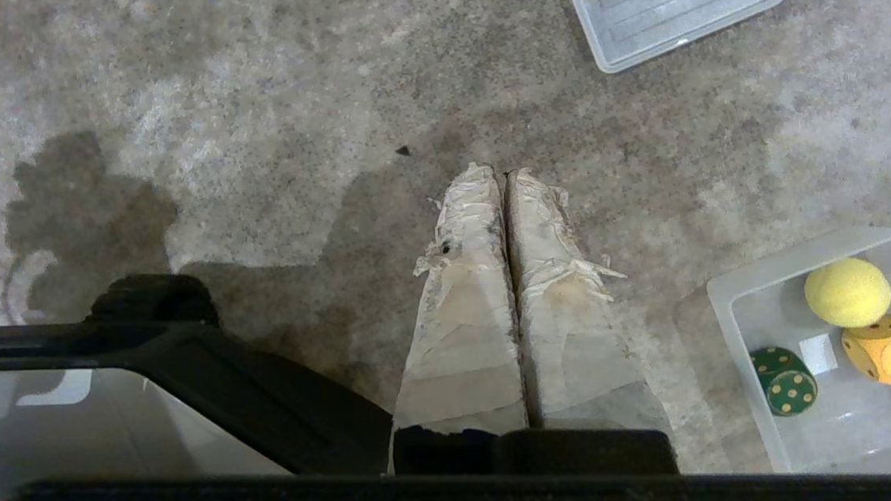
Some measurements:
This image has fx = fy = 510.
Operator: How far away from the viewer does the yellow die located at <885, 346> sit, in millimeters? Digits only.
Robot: 469
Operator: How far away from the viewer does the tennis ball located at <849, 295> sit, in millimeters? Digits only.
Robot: 461
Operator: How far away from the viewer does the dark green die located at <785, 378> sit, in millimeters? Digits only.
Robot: 478
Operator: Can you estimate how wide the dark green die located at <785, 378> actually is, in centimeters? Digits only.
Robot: 4.4
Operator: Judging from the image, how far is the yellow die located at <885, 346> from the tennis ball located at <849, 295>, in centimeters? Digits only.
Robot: 6.4
